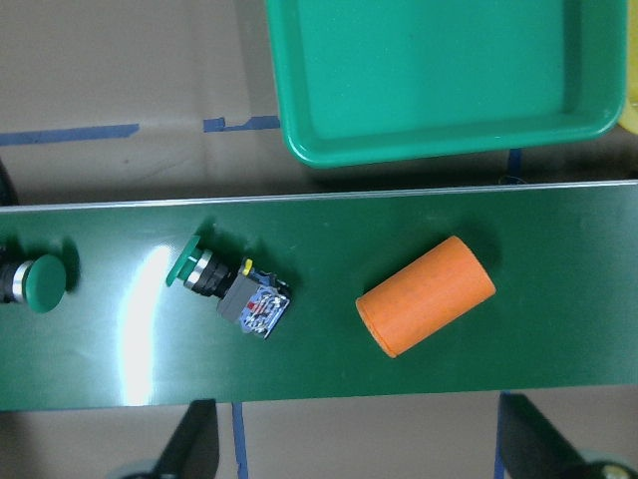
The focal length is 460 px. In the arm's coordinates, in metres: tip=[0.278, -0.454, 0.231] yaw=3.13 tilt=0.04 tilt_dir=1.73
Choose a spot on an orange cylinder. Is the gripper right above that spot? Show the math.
Orange cylinder: pixel (440, 286)
Where the gripper would land: (336, 286)
Gap right in the picture ≈ 0.065 m
Gap up in the picture ≈ 0.004 m
Picture right, in the arm's axes = (cos(yaw), sin(yaw)) = (cos(3.13), sin(3.13)) = (-1.000, 0.012)
Picture up, in the arm's axes = (-sin(yaw), cos(yaw)) = (-0.012, -1.000)
Move = gap right × picture right + gap up × picture up = 0.065 × (-1.000, 0.012) + 0.004 × (-0.012, -1.000) = (-0.065, -0.003) m
Target = tip + move = (0.278, -0.454) + (-0.065, -0.003) = (0.213, -0.457) m
Length of the move = √((-0.065)² + (-0.003)²) = 0.065 m
Lined up (within 0.02 m)? 0.065 ≥ 0.02, so no
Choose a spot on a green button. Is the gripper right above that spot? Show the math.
Green button: pixel (45, 283)
Where the gripper would land: (336, 286)
Gap right in the picture ≈ -0.191 m
Gap up in the picture ≈ 0.012 m
Picture right, in the arm's axes = (cos(yaw), sin(yaw)) = (cos(3.13), sin(3.13)) = (-1.000, 0.012)
Picture up, in the arm's axes = (-sin(yaw), cos(yaw)) = (-0.012, -1.000)
Move = gap right × picture right + gap up × picture up = -0.191 × (-1.000, 0.012) + 0.012 × (-0.012, -1.000) = (0.191, -0.014) m
Target = tip + move = (0.278, -0.454) + (0.191, -0.014) = (0.469, -0.468) m
Length of the move = √(0.191² + (-0.014)²) = 0.192 m
Lined up (within 0.02 m)? 0.192 ≥ 0.02, so no
